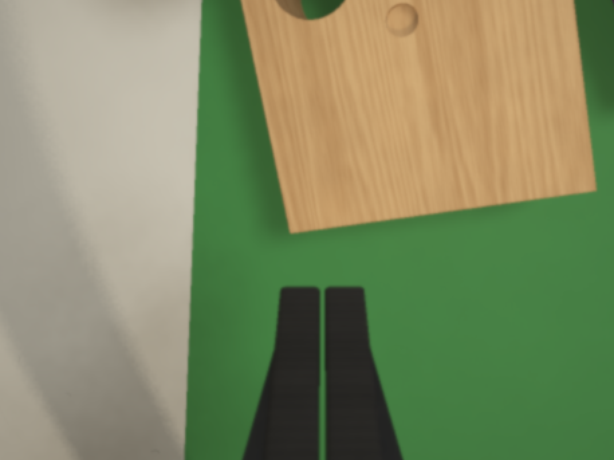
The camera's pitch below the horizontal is 68 deg.
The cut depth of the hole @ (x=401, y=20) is 4 mm.
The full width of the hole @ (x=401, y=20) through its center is 13 mm.
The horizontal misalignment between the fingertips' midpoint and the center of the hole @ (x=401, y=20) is 77 mm.
